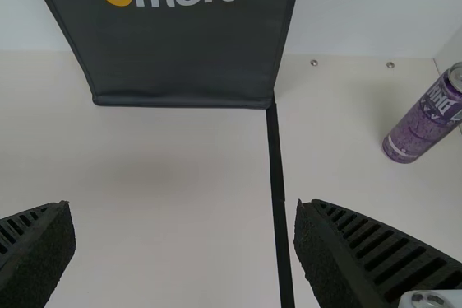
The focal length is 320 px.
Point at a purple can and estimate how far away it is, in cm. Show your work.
Position in the image: (430, 115)
Endpoints: (418, 99), (452, 130)
Size in the image = sqrt((452 - 418)^2 + (130 - 99)^2) = 46 px
Actual size ≈ 5.8 cm
Distance from the camera = focal length * actual size / size in the image = 320 * 5.8 / 46 = 40.3 cm
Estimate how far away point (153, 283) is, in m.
0.419
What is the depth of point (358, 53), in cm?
59.2
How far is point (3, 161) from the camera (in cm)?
49.3
